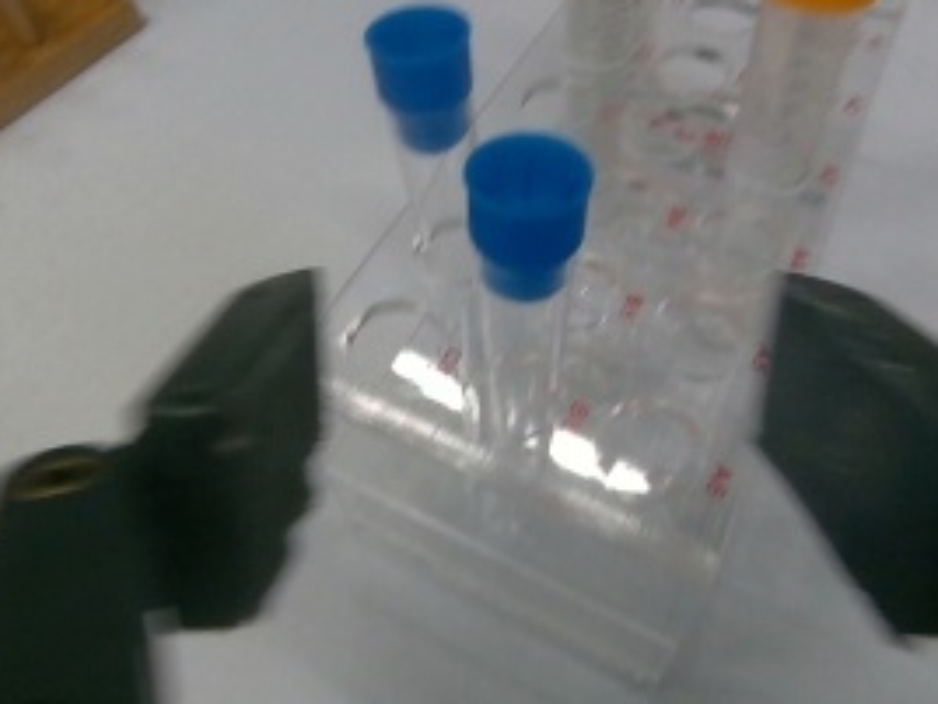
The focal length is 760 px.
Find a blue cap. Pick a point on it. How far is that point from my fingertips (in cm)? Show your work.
Where the fingertips would meet: at (528, 327), depth: about 11.2 cm
Blue cap: at (526, 173), depth: about 9.5 cm
Ahead = object depth - fingertip depth = 9.5 - 11.2 = -1.7 cm
Right of the fingertips: about -0.1 cm
Down from the fingertips: about -2.0 cm
Distance = sqrt(ahead^2 + right^2 + down^2) = sqrt((-1.7)^2 + (-0.1)^2 + (-2.0)^2) = 2.6 cm
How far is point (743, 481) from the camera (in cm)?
11.8
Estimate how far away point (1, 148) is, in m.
0.292
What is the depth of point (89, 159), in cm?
28.4
